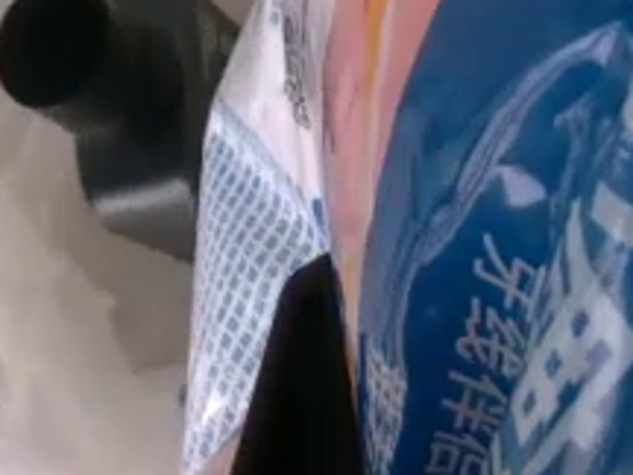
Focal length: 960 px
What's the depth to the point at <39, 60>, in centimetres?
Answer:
approx. 21.6 centimetres
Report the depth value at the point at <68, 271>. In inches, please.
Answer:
approx. 13.4 inches
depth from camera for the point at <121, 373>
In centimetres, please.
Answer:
approx. 33.3 centimetres
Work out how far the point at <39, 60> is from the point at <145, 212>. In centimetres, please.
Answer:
approx. 4.6 centimetres
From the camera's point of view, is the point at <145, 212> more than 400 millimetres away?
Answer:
no
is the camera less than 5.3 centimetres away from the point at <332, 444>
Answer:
no
